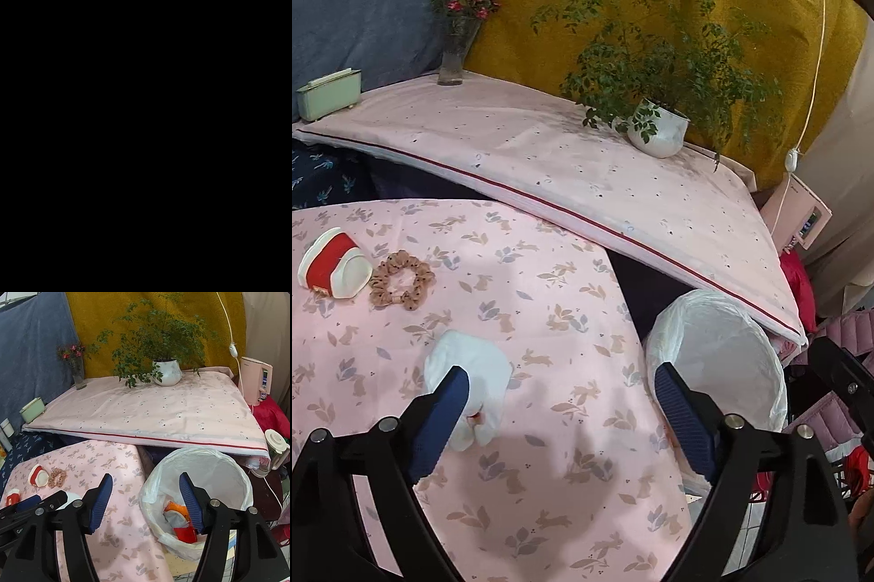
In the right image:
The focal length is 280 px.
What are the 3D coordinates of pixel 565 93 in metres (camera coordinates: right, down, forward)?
(-0.033, -0.504, 0.569)

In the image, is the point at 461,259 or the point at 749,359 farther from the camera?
the point at 749,359

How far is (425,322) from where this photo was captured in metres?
0.240

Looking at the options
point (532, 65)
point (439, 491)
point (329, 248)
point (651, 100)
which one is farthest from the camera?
point (532, 65)

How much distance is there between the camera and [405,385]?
0.196 meters

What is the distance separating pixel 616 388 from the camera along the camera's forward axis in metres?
0.263

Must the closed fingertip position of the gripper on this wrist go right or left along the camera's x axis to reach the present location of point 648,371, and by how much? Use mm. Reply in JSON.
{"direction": "right", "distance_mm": 81}

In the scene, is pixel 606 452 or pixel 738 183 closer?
pixel 606 452

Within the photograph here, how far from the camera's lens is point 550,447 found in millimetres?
208

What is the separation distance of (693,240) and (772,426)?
319mm

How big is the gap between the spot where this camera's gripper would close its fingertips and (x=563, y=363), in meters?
0.138

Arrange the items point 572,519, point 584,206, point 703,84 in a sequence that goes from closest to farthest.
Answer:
point 572,519
point 584,206
point 703,84

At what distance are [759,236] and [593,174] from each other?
0.457 metres

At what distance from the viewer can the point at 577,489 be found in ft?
0.626

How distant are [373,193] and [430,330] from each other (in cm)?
62.0

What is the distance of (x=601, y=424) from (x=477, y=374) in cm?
12.3

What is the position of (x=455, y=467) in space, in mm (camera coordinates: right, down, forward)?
(-99, 143, 171)

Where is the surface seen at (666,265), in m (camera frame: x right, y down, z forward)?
(0.121, -0.036, 0.387)

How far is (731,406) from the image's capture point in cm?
40.1

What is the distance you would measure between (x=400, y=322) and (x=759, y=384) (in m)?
0.504

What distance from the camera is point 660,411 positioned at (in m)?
0.259

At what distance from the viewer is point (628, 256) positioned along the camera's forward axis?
1.293 ft

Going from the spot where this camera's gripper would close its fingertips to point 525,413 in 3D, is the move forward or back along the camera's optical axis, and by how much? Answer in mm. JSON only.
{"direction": "forward", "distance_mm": 91}

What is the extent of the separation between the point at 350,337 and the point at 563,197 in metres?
0.323

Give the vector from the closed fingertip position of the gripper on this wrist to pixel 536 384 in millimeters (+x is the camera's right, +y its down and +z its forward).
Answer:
(-31, 52, 111)

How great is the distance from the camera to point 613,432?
23.3cm

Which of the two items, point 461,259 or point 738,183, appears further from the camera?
point 738,183
